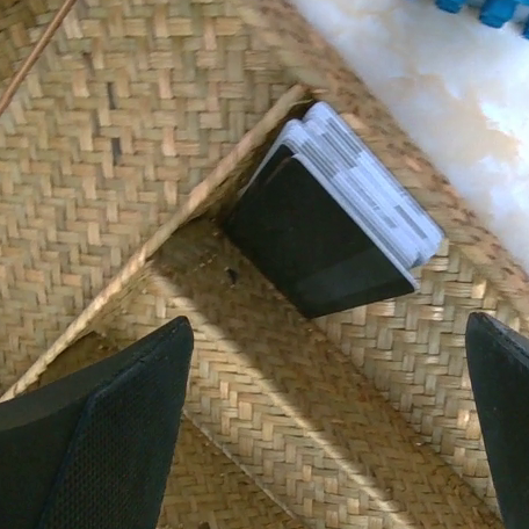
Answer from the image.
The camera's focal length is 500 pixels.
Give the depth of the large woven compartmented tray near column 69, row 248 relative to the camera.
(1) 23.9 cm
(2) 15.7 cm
1
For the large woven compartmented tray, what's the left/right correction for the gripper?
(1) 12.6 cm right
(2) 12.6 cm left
2
